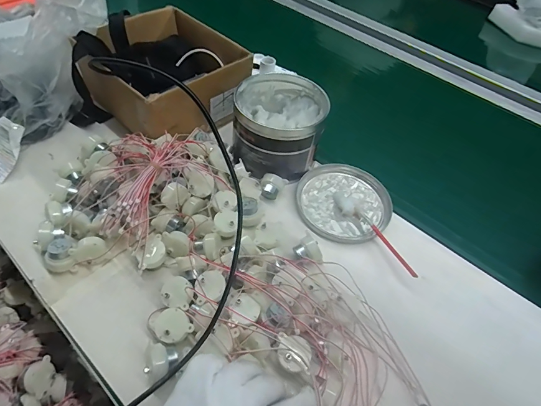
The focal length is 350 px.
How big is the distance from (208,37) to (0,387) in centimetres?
54.8

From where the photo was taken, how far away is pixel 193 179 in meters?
0.441

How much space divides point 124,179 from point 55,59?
20.3cm

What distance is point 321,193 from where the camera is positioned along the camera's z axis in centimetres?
49.8

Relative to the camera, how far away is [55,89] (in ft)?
1.566

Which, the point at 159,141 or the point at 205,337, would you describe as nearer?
the point at 205,337

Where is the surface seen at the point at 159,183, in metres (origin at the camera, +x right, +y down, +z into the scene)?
(-0.135, -0.024, 0.420)

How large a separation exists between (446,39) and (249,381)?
1431 mm

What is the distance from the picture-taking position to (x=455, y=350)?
1.235 ft

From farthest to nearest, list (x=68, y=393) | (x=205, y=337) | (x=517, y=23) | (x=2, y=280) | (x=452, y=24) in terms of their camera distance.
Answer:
(x=452, y=24) > (x=517, y=23) > (x=2, y=280) > (x=68, y=393) > (x=205, y=337)

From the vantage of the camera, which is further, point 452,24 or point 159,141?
point 452,24

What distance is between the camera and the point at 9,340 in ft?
1.409

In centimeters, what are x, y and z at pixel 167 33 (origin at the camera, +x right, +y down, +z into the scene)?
(-17.7, -29.2, 58.7)

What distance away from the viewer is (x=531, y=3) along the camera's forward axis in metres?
0.841

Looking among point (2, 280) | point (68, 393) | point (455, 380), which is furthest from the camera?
point (2, 280)

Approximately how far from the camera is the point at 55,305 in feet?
1.198

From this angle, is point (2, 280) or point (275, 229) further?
point (2, 280)

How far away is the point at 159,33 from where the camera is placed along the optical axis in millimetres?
578

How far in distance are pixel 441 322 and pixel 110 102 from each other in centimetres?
54.5

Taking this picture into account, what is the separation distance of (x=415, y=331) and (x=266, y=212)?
0.221m

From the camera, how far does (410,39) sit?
2.626 feet

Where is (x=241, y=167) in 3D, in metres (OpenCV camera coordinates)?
(-0.039, -0.049, 0.476)

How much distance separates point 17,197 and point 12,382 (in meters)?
0.222
